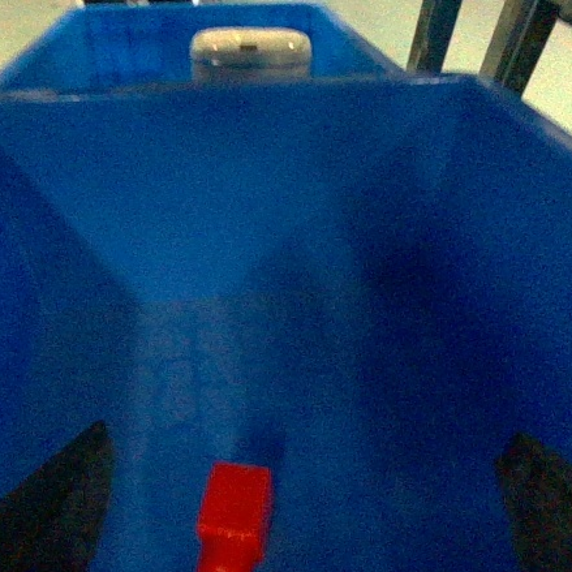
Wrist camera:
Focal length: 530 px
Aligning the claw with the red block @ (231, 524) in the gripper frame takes 2.1 cm to the left and 12.0 cm down.
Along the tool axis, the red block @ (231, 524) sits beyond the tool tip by 7.9 cm.
